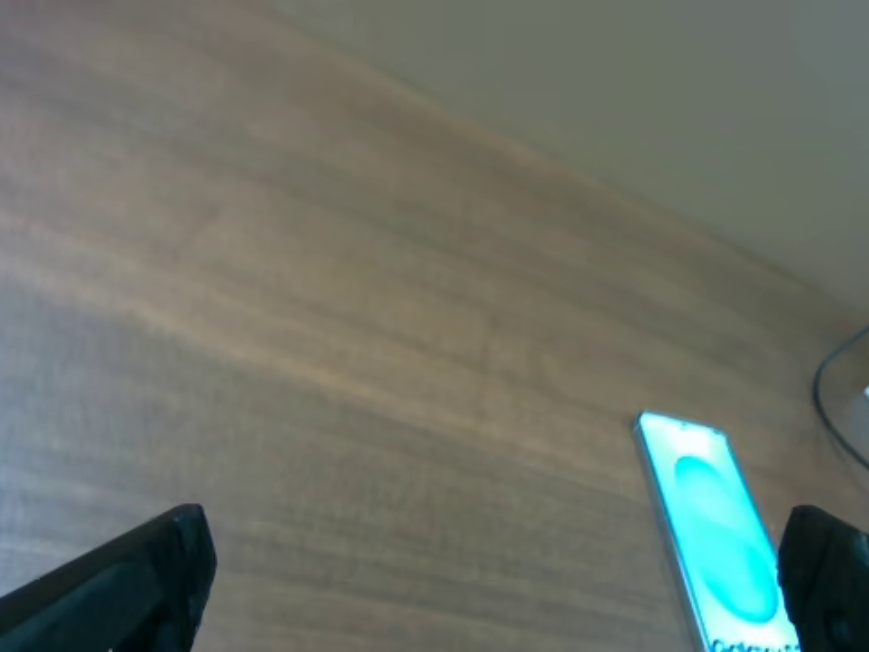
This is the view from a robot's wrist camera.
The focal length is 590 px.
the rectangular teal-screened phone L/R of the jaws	Right.
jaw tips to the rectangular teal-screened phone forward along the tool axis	152 mm.
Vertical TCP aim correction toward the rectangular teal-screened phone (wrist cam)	Down.
